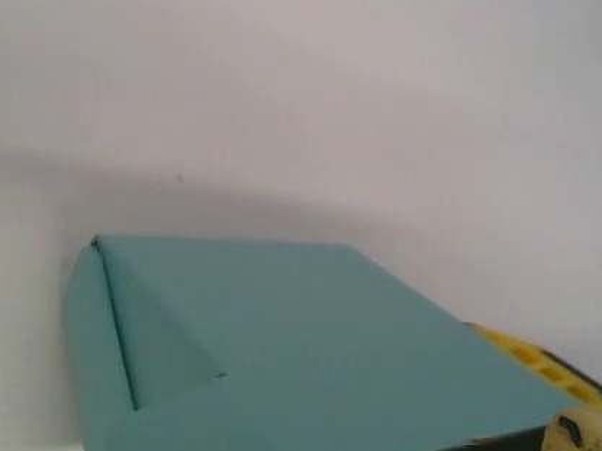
200 mm: is the surface at x=550, y=84 farther than that from the camera?
a) No b) Yes
-> b)
Identify the one closer to the camera: the surface at x=21, y=267 or the surface at x=203, y=99.
a) the surface at x=203, y=99 b) the surface at x=21, y=267
-> b)
How far is the surface at x=402, y=16 beyond the surface at x=80, y=434 as seen from the camera?
a) 57 mm b) 392 mm c) 108 mm d) 206 mm
-> d)
Check whether the distance from the camera to the surface at x=31, y=356 is below 130 mm.
a) Yes b) No
-> b)
Calculate the distance from the surface at x=402, y=16 to the surface at x=21, y=267.
a) 328 mm b) 190 mm
-> a)
I want to know how far the surface at x=31, y=356 is from the surface at x=203, y=99.
a) 326 mm b) 226 mm c) 156 mm
-> c)
Is the camera more than 490 mm away from the surface at x=124, y=29?
a) Yes b) No
-> b)
